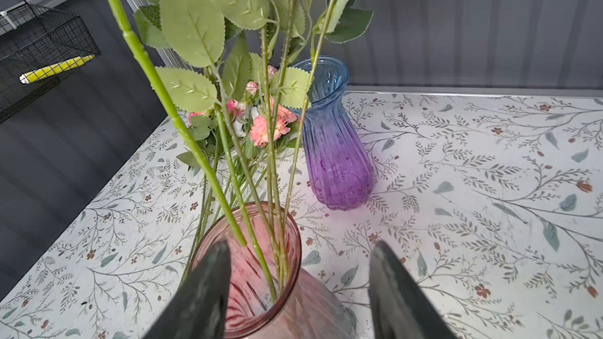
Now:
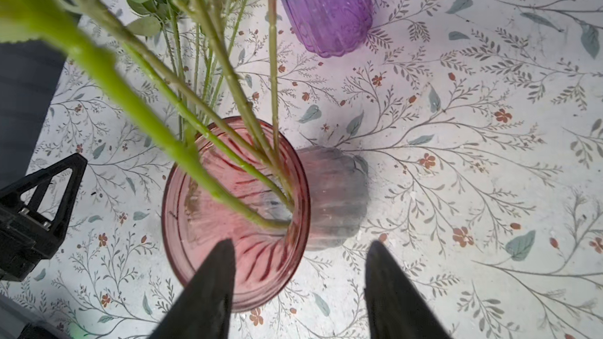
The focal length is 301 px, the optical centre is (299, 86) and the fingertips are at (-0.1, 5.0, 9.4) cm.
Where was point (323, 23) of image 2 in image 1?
[334, 182]
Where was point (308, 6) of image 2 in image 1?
[324, 166]
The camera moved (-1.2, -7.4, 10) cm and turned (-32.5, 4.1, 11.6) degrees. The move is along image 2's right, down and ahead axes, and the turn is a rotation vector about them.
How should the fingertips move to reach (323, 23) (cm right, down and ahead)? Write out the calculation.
Same point in image 1: (334, 182)
Lens distortion: small, but non-square pixels can throw off triangulation
Depth: about 32.9 cm
Right of the camera: about 2.6 cm
Down from the camera: about -6.5 cm
From the fingertips = (right, down, depth) - fingertips = (2.6, -6.5, 32.9) - (-0.1, 5.0, 9.4) = (2.7, -11.5, 23.5) cm
Is that point where the fingertips would close? no
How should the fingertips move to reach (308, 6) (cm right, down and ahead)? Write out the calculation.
Same point in image 1: (324, 166)
Lens distortion: small, but non-square pixels can throw off triangulation
Depth: about 30.7 cm
Right of the camera: about 0.9 cm
Down from the camera: about -7.7 cm
From the fingertips = (right, down, depth) - fingertips = (0.9, -7.7, 30.7) - (-0.1, 5.0, 9.4) = (1.0, -12.7, 21.3) cm
Is that point where the fingertips would close? no
